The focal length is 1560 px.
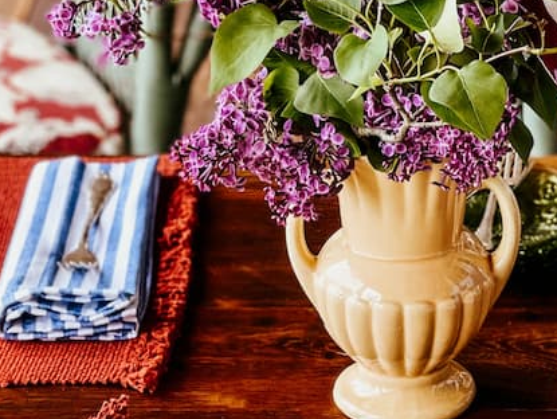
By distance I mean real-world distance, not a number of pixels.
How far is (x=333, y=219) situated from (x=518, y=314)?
0.17m

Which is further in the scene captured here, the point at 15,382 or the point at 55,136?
the point at 55,136

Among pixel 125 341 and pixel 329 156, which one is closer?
pixel 329 156

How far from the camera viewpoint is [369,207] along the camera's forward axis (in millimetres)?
1028

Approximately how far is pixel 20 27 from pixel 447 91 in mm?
1402

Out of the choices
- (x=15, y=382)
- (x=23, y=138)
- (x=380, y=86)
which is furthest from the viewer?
(x=23, y=138)

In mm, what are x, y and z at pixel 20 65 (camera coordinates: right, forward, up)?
(-334, 2078, 187)

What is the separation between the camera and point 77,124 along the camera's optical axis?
197cm

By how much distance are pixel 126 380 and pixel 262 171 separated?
26 cm

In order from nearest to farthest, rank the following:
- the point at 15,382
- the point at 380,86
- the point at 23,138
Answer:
the point at 380,86
the point at 15,382
the point at 23,138

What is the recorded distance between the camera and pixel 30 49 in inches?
83.6

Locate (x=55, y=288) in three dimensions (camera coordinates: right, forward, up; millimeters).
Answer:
(-170, 1220, -60)

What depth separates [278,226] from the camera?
1380mm

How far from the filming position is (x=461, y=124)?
877mm

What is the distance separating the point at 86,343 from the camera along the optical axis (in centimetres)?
120

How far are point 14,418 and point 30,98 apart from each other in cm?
94

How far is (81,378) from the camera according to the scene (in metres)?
1.15

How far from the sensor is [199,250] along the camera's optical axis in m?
1.34

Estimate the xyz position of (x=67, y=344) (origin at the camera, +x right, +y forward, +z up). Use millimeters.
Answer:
(-158, 1197, -102)

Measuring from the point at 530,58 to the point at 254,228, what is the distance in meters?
0.47

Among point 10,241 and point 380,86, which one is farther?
point 10,241

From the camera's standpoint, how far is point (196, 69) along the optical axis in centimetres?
216

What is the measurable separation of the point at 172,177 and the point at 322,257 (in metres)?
0.38
